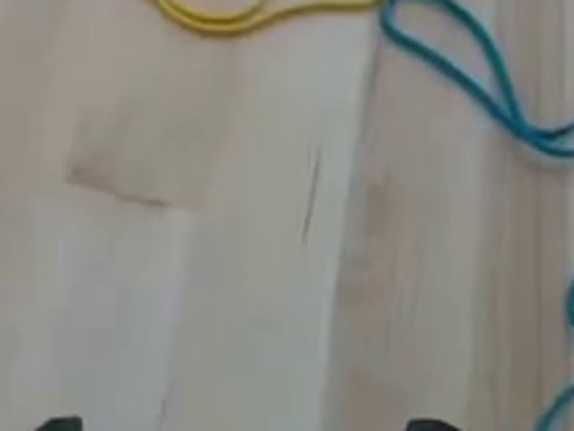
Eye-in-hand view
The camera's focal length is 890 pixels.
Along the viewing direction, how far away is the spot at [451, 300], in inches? ~11.6 inches
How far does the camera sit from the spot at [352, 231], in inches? ~11.7 inches
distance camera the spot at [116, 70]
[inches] ~12.0 inches
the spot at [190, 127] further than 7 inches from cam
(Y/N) Y
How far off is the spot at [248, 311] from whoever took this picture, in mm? ~277 millimeters
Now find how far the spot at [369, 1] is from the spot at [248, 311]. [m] ~0.129 meters
